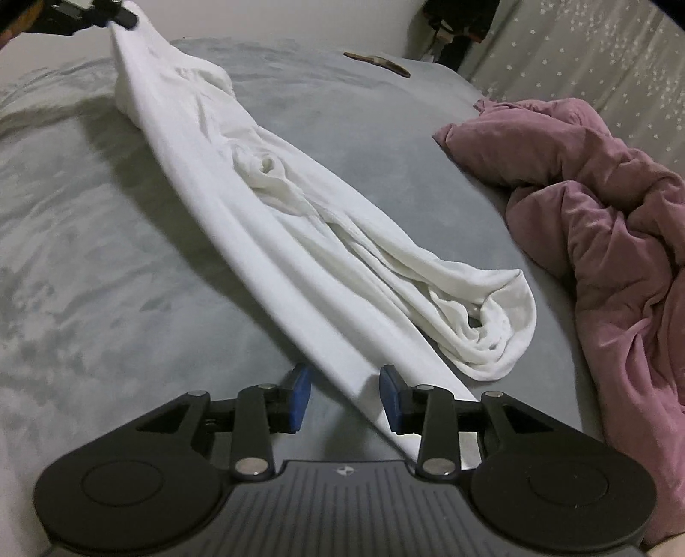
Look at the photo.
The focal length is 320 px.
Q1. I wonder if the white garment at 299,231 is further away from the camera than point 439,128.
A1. no

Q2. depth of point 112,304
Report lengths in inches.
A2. roughly 5.6 inches

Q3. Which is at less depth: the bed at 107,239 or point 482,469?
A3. point 482,469

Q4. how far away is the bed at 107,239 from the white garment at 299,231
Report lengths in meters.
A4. roughly 0.131 meters

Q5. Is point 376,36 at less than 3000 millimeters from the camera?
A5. yes

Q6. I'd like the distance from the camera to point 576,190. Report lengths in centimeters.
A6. roughly 28.4 centimeters

